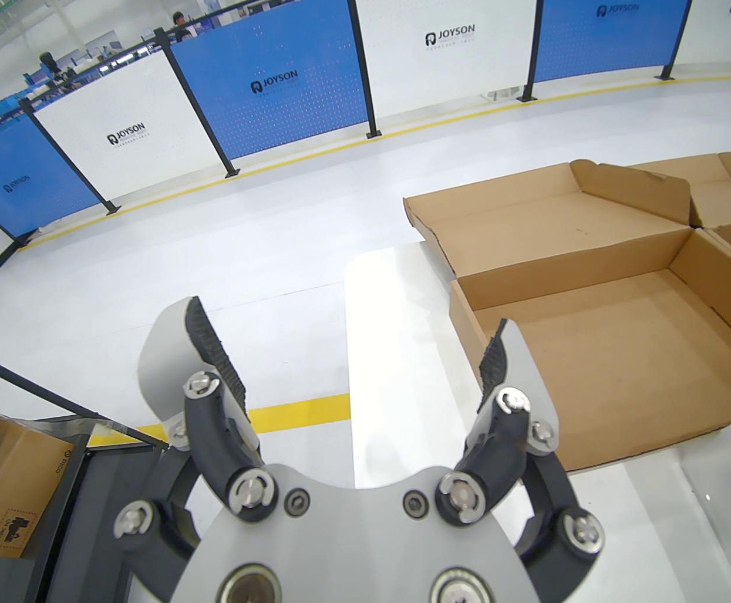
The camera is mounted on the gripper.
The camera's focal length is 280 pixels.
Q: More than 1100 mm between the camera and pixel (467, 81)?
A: Yes.
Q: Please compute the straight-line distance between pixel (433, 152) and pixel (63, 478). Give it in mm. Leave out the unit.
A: 2654
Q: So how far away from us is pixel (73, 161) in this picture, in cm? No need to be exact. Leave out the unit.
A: 224
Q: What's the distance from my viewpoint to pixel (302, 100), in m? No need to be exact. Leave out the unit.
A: 2.41
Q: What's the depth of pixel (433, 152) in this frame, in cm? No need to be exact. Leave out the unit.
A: 223
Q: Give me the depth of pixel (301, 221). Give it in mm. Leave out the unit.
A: 1883
